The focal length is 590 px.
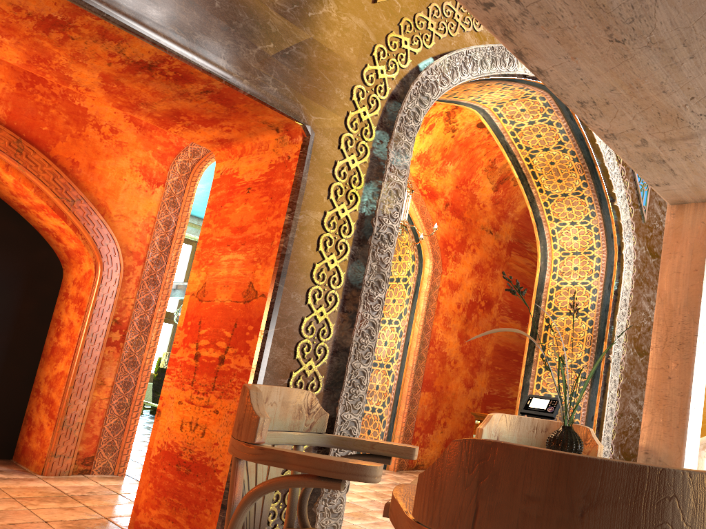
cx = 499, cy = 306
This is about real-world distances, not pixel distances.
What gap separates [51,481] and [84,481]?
24cm

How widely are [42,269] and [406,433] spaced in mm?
4919

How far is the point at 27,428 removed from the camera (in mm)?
5666

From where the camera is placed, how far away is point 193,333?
13.0ft

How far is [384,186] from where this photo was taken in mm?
4002

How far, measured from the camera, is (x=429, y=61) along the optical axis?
4440 millimetres

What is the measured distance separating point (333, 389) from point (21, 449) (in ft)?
13.1

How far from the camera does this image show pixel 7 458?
569 centimetres

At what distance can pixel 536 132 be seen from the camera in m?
6.62

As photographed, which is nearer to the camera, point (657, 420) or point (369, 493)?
point (657, 420)

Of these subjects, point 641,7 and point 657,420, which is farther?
point 657,420

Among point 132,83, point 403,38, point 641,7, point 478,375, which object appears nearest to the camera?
point 641,7

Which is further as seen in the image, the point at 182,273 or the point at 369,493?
the point at 182,273

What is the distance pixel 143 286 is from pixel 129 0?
3700 millimetres

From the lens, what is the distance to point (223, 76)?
320cm

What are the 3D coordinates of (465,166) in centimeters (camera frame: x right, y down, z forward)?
(-51, -223, 932)

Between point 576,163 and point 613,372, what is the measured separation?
8.11ft

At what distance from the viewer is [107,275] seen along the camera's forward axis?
220 inches

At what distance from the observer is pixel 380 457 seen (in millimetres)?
2356

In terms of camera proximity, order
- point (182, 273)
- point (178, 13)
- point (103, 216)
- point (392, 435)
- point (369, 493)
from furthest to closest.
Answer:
point (182, 273) > point (392, 435) > point (369, 493) > point (103, 216) > point (178, 13)

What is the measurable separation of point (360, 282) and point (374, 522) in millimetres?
2494

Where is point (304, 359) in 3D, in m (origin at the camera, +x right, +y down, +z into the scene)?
(-1.18, 0.33, 3.66)

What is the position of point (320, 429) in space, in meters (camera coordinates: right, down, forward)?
(-0.68, 0.49, 2.33)
